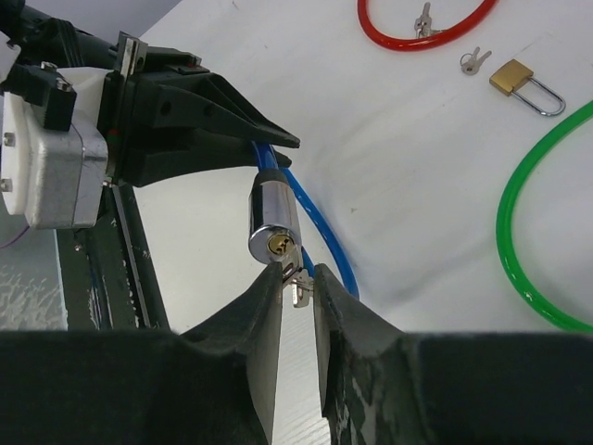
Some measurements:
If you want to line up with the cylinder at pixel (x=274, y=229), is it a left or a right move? My answer: left.
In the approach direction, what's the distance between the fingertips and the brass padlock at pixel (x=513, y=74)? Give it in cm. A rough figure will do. Around 26 cm forward.
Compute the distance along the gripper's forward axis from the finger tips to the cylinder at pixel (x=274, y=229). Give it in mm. The cylinder at pixel (x=274, y=229) is 24 mm ahead.
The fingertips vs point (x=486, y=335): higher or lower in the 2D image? The fingertips are higher in the 2D image.
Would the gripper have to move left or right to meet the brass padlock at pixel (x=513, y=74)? From what I can see, right.
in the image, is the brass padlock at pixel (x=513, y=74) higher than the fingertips Yes.
